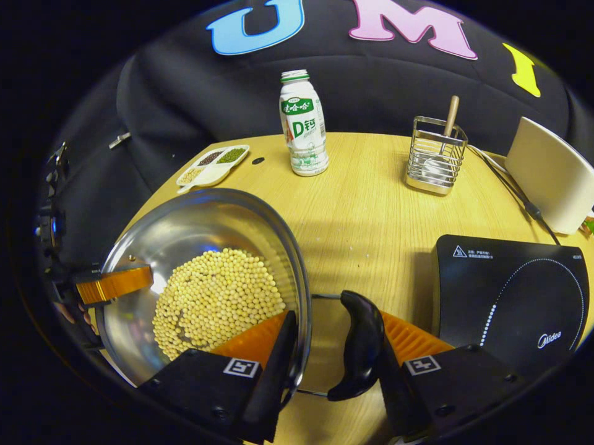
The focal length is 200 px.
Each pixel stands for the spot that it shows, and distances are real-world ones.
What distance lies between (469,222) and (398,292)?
6.29 inches

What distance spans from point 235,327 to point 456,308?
19.6 cm

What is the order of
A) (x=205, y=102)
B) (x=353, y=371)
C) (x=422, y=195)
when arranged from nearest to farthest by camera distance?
1. (x=353, y=371)
2. (x=422, y=195)
3. (x=205, y=102)

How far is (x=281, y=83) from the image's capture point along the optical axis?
44.4 centimetres

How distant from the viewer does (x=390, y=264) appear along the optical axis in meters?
0.190

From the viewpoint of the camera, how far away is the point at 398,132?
49.2cm

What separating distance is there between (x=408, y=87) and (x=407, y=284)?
56.2cm

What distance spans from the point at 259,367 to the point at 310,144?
298mm

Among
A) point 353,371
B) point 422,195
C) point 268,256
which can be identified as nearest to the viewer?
point 353,371

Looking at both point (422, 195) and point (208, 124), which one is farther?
point (208, 124)

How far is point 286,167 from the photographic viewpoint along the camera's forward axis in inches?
14.31

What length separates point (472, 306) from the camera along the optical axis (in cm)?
9.2

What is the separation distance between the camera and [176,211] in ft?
0.669

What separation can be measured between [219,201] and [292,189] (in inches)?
5.64

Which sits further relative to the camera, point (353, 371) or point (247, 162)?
point (247, 162)

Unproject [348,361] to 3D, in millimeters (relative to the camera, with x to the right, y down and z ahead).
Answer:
(24, 87, 81)

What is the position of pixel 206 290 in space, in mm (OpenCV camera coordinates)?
(-105, 84, 196)

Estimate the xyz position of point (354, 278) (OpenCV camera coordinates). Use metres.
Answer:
(0.058, 0.065, 0.189)

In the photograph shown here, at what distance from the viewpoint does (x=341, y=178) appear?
30.9 cm

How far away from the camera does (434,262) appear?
0.450 feet

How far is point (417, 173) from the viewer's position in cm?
24.0

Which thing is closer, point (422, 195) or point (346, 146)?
point (422, 195)

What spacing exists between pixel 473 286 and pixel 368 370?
111 millimetres
